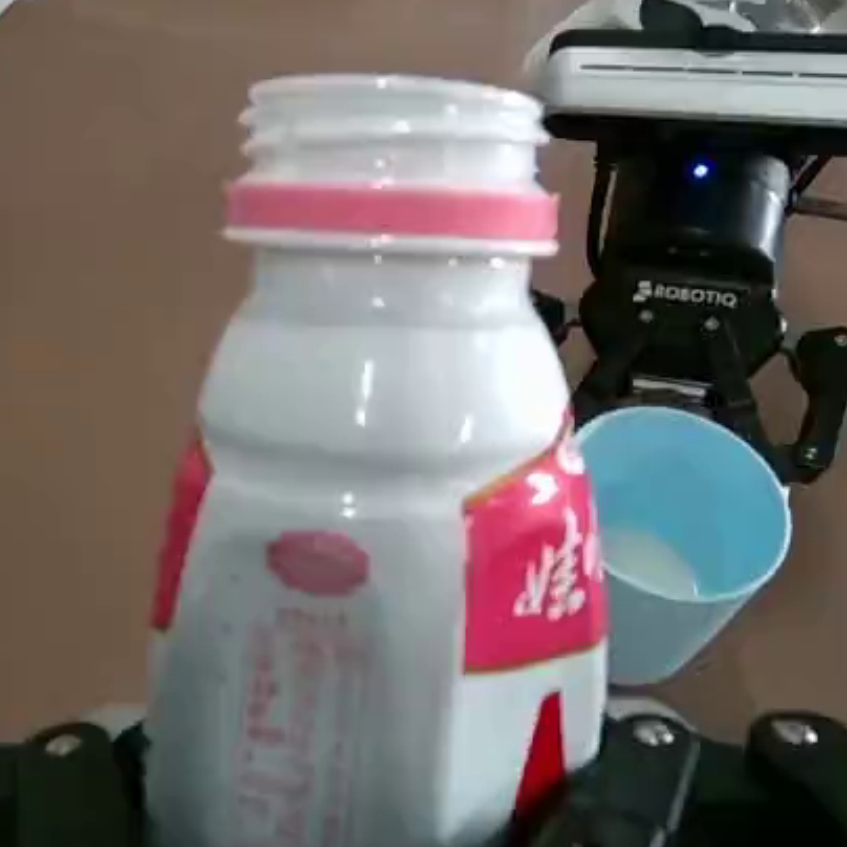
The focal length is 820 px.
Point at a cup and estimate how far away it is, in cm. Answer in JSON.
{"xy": [692, 508], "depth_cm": 29.4}
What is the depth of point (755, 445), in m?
0.296
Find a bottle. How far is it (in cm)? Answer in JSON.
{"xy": [380, 678], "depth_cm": 8.5}
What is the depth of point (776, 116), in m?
0.272
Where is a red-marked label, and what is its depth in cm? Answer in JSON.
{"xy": [535, 560], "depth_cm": 8.9}
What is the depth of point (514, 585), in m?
0.087
